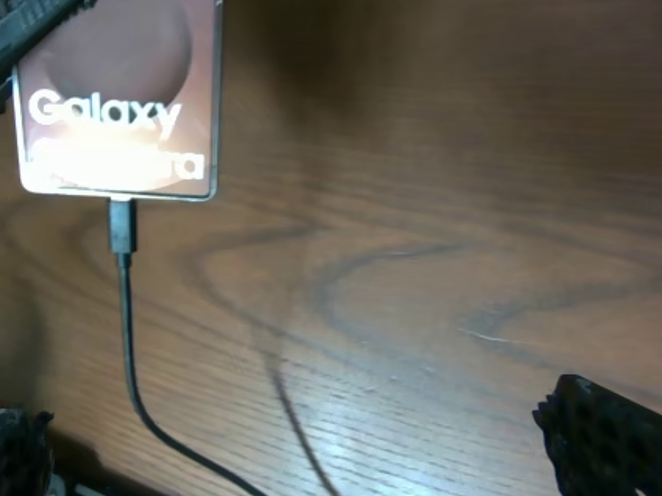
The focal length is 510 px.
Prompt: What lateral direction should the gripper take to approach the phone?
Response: Left.

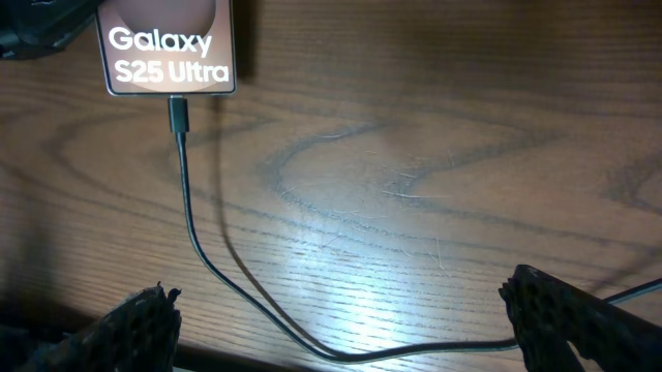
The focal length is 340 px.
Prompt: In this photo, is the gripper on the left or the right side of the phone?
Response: Right.

